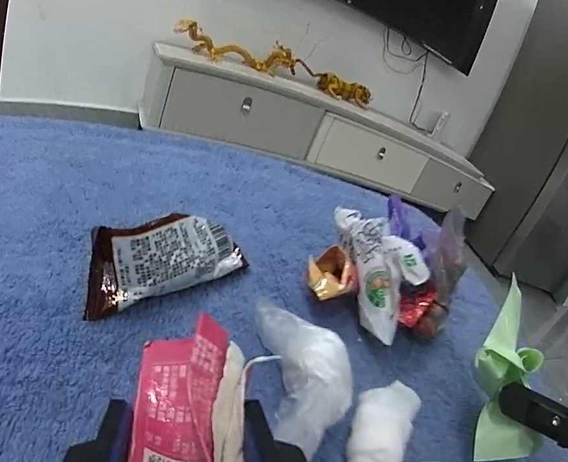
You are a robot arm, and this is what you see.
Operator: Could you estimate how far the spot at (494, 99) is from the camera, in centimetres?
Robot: Its depth is about 207.8 cm.
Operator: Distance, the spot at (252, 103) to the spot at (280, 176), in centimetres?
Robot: Estimated: 105.1 cm.
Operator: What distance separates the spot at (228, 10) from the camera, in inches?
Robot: I'd estimate 55.4 in.
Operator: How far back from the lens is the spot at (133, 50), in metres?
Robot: 1.375 m from the camera.
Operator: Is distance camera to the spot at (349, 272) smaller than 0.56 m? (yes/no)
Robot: Yes.
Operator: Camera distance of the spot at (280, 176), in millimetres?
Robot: Its depth is about 422 mm.
